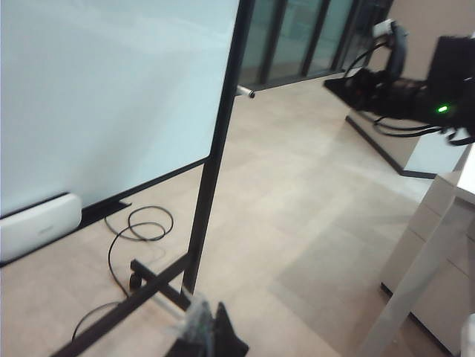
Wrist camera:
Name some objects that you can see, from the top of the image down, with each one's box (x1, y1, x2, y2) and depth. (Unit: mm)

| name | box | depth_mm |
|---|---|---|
| whiteboard | [0, 0, 239, 215] | 521 |
| white drawer cabinet | [381, 173, 474, 355] | 1284 |

